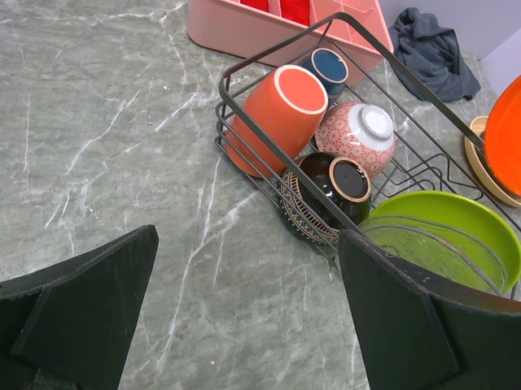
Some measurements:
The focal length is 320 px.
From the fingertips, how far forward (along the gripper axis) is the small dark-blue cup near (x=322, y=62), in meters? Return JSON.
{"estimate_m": 0.270}
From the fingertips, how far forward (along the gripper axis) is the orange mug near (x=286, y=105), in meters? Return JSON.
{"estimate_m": 0.159}
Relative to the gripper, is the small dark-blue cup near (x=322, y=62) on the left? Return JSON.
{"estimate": false}
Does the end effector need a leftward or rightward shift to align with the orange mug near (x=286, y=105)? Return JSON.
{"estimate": "right"}
